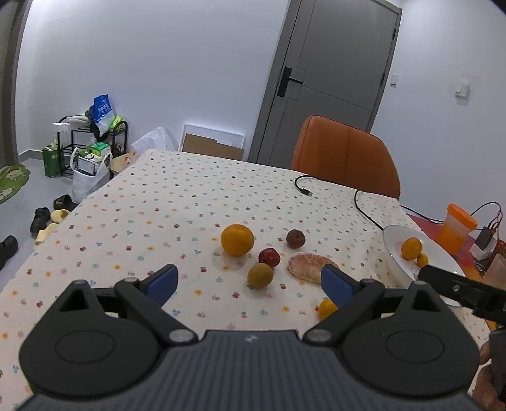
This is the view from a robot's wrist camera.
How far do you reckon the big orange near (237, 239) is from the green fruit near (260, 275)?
~2.0 in

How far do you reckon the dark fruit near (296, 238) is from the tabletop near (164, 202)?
~7.7 in

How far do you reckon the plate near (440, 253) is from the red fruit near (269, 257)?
~14.3 in

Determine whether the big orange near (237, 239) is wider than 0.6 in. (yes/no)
Yes

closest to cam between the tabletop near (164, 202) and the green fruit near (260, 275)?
The green fruit

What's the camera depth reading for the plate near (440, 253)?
~13.7 in

